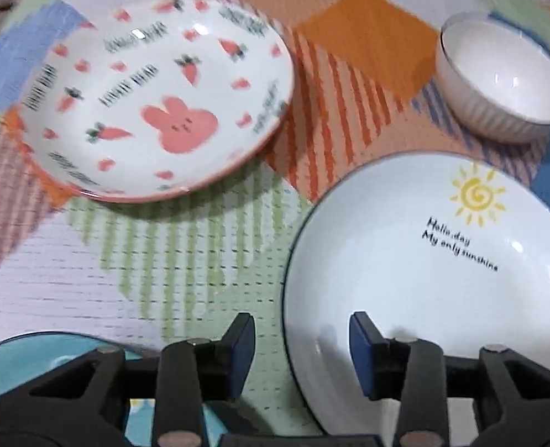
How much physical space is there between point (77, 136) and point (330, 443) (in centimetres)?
27.7

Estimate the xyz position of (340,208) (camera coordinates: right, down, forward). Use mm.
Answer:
(35, -9, 223)

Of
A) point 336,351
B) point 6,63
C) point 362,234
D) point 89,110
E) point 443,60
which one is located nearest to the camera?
point 336,351

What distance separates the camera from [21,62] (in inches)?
12.42

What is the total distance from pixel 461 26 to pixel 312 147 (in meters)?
0.16

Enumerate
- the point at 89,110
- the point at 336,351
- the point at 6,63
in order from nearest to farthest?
the point at 336,351 < the point at 89,110 < the point at 6,63

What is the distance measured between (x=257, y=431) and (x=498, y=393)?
0.16 meters

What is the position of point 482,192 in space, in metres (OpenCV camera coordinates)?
(0.133, -0.021, 0.242)

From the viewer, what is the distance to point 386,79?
0.32 m

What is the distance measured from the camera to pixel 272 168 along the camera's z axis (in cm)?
27.3

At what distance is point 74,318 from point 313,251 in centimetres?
14.5

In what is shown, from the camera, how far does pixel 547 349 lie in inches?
7.81

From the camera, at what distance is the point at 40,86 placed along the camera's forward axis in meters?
0.27

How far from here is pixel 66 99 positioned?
27.9 cm

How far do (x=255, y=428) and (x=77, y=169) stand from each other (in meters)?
0.19

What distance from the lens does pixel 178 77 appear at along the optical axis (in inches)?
11.75

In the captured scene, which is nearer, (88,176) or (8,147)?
(88,176)

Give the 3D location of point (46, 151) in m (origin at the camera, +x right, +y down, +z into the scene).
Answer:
(-0.154, -0.048, 0.243)

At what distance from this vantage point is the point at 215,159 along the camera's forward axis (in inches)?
10.18

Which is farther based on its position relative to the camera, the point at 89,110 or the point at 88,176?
the point at 89,110

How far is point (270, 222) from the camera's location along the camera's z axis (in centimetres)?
25.5

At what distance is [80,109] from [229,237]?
156mm

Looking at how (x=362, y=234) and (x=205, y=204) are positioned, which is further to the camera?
(x=205, y=204)
